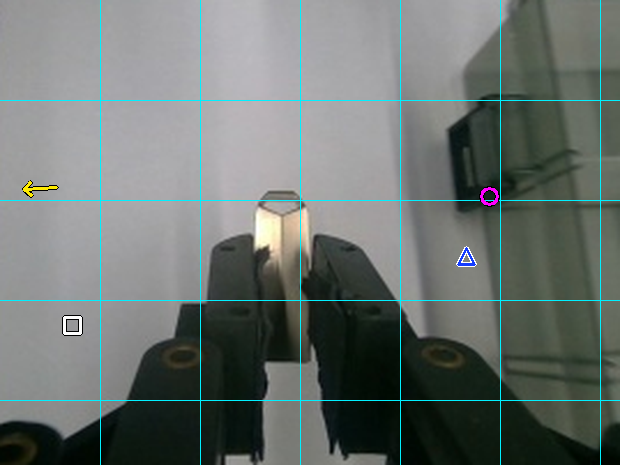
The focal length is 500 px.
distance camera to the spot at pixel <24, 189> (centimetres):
14.0
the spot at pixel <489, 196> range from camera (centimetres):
14.7
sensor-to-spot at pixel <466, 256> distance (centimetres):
16.2
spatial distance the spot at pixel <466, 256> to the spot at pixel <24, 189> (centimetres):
13.6
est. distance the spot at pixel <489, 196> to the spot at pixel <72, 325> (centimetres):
12.3
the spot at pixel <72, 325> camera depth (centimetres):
13.5
